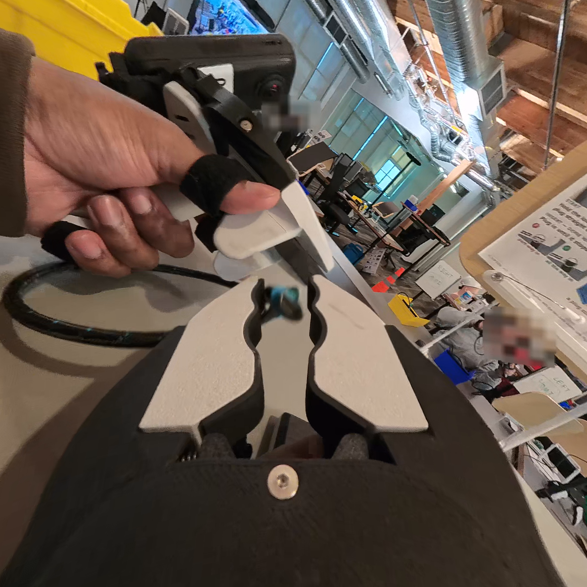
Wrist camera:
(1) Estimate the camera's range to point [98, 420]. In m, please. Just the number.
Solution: 0.063
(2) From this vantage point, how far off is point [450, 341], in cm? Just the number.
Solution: 209.5
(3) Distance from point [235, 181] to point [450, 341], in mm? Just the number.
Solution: 2354
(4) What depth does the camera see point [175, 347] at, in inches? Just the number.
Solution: 3.3
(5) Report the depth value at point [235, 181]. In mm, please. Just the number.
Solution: 140
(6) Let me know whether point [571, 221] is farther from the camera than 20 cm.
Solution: yep
